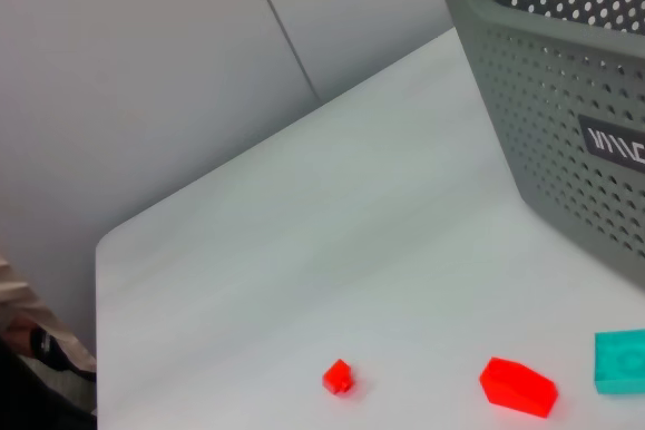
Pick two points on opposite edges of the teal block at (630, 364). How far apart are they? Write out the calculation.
Real size ~ 3.1 cm
Endpoints: (628, 331), (633, 393)
Size in pixels = sqrt((633 - 628)**2 + (393 - 331)**2) = 62 px
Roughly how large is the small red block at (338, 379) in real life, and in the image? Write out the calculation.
Real size ~ 1.8 cm
Endpoints: (328, 390), (350, 368)
Size in pixels = sqrt((350 - 328)**2 + (390 - 368)**2) = 31 px
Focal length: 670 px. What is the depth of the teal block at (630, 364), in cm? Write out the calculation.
Distance from the camera = focal length * real size / size in pixels = 670 * 3.1 / 62 = 33.5 cm
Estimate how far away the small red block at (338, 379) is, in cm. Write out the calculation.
Distance from the camera = focal length * real size / size in pixels = 670 * 1.8 / 31 = 38.9 cm
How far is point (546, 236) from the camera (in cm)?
42.1
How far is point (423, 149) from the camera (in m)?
0.57
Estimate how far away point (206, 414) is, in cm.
43.3
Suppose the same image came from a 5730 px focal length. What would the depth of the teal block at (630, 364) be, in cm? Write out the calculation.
Distance from the camera = focal length * real size / size in pixels = 5730 * 3.1 / 62 = 286.5 cm
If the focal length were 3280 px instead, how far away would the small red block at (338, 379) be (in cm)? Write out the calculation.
Distance from the camera = focal length * real size / size in pixels = 3280 * 1.8 / 31 = 190.5 cm
